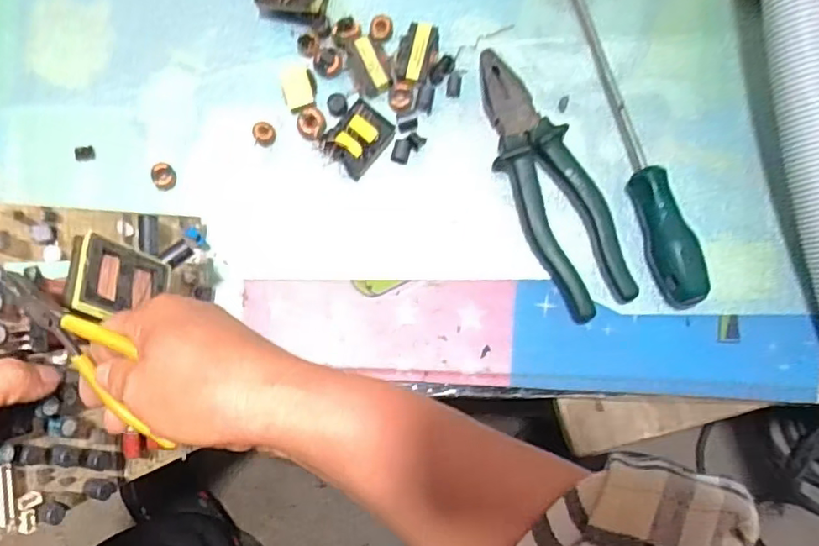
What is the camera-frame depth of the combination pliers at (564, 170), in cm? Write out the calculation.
Opposite edges: (479, 58), (596, 311)
Real span parallel to the image plane ≈ 19.8 cm
Apparent span = sqrt((596 - 479)^2 + (311 - 58)^2) = 279 px
Focal length ≈ 590 px
Depth = focal length * real span / apparent span = 590 * 19.8 / 279 = 41.9 cm
